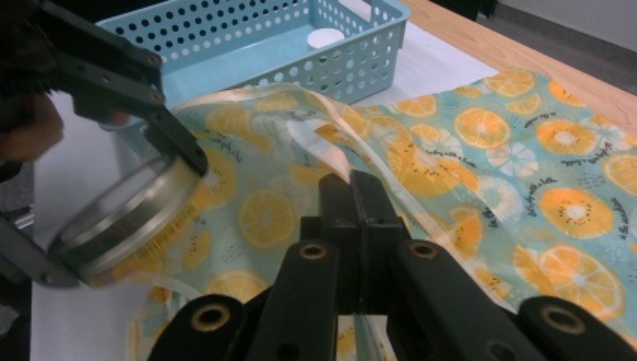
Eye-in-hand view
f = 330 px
1. Please compute the straight-line distance between the surface at [347, 239] and the surface at [172, 190]. Answer in centimetres. Return JSON.
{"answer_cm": 10.7}
2. In this picture, how far from the camera is the surface at [335, 188] (centimetres)? Return JSON.
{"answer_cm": 10.5}
3. Find the distance between the surface at [424, 41] and the surface at [163, 130]. Answer in centimetres. Return JSON.
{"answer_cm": 37.6}
4. The surface at [424, 41] is how far from the camera (centimetres)? Return JSON.
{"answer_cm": 42.9}
5. distance camera the surface at [172, 190]
Answer in centimetres. Return JSON.
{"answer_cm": 15.4}
6. How far away does the surface at [33, 342] sit from the point where this was shot (centimetres)? Return JSON.
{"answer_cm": 23.5}
